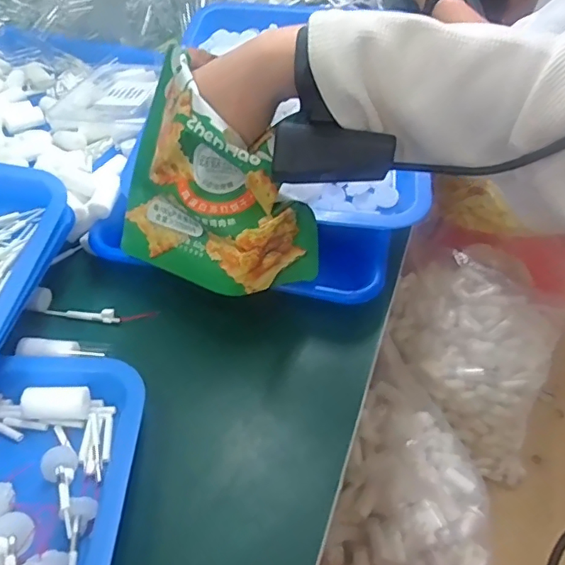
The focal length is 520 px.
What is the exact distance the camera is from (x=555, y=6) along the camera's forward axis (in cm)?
58.8

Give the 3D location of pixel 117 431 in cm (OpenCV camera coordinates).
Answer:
(-10.6, 9.5, 33.1)

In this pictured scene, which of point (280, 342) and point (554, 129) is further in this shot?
point (280, 342)

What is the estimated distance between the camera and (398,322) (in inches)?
38.29

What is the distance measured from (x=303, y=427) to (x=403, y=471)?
14.28 inches

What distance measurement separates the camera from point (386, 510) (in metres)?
0.676

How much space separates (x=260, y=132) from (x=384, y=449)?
20.70 inches

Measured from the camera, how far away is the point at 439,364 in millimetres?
944

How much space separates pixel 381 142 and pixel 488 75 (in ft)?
0.213

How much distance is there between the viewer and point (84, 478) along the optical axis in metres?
0.313

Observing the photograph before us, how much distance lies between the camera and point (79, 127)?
1.753 feet

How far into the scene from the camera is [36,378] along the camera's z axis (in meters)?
0.344

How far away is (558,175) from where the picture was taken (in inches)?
10.60

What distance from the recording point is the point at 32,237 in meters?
0.382

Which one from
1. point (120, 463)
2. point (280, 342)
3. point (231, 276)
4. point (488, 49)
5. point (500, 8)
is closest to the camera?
point (488, 49)

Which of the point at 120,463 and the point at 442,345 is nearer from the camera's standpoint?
the point at 120,463

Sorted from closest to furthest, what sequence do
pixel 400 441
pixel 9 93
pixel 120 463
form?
pixel 120 463 → pixel 9 93 → pixel 400 441

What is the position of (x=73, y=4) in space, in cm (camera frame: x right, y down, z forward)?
(-28.9, -38.4, 68.7)

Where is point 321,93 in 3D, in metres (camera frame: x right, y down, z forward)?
(0.021, -0.104, 0.285)

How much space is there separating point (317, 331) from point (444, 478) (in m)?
0.439

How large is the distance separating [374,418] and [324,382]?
1.192 feet

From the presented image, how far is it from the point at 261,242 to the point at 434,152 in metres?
0.128

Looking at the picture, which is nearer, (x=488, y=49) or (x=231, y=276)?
(x=488, y=49)
